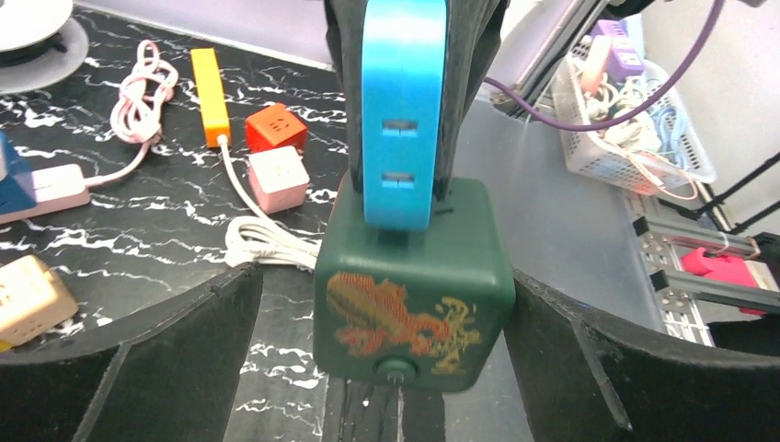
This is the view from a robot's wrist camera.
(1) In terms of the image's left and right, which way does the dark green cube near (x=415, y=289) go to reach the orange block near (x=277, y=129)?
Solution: left
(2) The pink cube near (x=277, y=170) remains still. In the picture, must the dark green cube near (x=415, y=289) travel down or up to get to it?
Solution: up
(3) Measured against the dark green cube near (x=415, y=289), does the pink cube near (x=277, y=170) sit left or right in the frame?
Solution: left
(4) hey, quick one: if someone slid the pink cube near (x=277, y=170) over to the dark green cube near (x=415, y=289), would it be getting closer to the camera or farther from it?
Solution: closer
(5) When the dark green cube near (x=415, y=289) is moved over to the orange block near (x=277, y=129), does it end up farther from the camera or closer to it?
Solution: farther
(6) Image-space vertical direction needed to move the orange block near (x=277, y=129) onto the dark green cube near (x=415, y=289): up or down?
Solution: down
